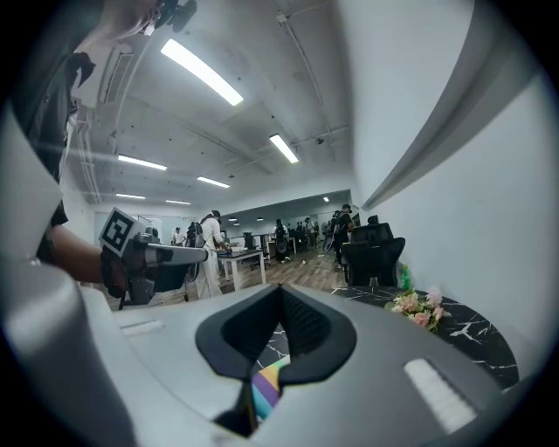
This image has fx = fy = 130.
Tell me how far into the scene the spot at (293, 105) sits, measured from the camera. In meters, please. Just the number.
1.990
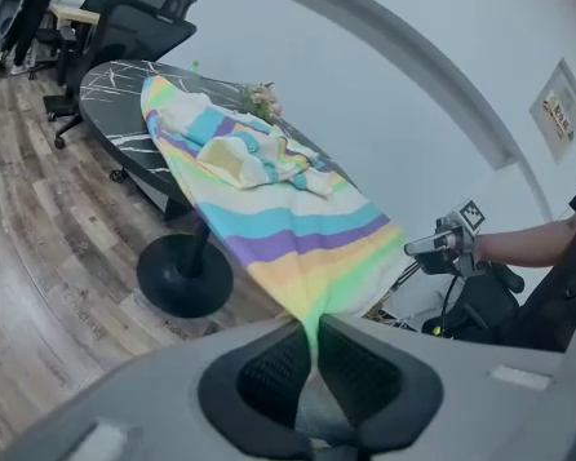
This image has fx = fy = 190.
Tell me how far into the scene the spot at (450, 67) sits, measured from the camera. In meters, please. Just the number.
0.598
